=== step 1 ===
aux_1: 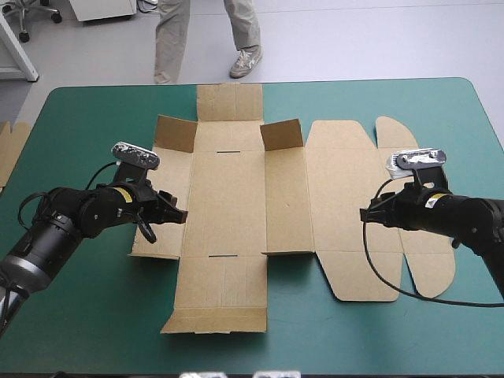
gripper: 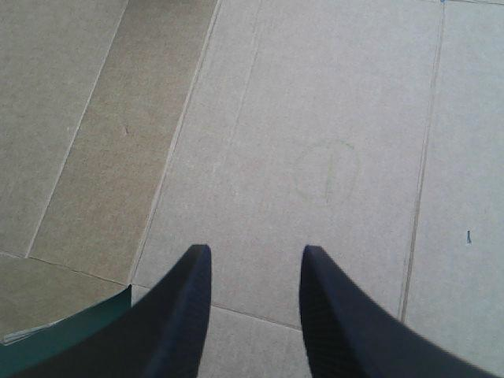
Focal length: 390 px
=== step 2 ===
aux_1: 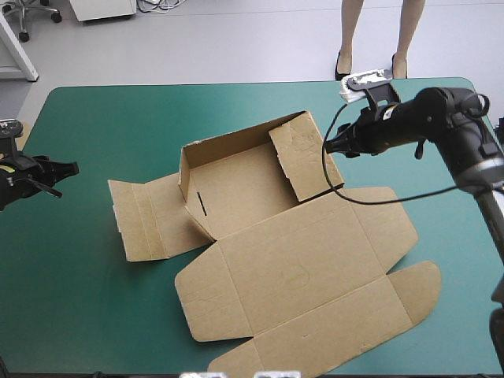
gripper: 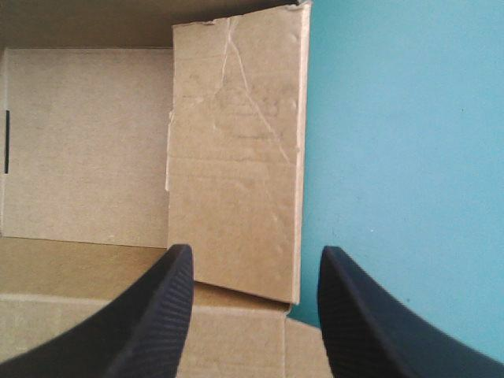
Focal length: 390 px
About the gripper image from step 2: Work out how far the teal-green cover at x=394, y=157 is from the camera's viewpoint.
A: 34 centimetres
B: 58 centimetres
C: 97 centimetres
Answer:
A
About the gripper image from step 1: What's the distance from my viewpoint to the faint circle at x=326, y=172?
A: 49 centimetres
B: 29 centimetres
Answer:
B
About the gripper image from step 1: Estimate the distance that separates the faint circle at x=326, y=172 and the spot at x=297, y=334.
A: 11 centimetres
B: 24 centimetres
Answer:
A
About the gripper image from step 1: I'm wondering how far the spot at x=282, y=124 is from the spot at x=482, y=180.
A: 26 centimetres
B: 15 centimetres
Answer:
B
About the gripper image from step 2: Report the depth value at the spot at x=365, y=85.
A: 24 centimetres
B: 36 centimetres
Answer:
B
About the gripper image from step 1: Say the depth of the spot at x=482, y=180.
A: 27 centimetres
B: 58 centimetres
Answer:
A
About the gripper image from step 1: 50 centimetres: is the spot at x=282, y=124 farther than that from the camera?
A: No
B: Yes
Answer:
A
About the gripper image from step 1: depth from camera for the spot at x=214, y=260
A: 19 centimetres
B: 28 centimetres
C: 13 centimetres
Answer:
B
